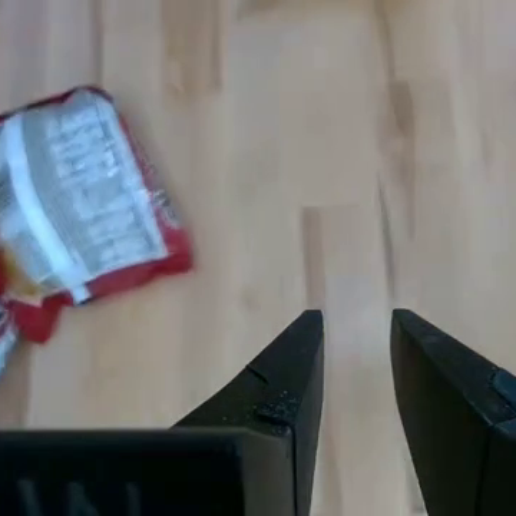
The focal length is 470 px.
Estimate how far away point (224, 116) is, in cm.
27.2
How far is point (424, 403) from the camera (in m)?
0.08
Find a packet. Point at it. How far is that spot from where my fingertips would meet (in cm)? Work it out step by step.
Where the fingertips would meet: pixel (368, 338), depth ≈ 10.9 cm
Packet: pixel (91, 237), depth ≈ 24.7 cm
Ahead = object depth - fingertip depth = 24.7 - 10.9 = 13.8 cm
Right of the fingertips ≈ -13.4 cm
Down from the fingertips ≈ -3.0 cm
Total distance = √(ahead² + right² + down²) = √(13.8² + (-13.4)² + (-3.0)²) = 19.5 cm
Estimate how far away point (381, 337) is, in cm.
22.9
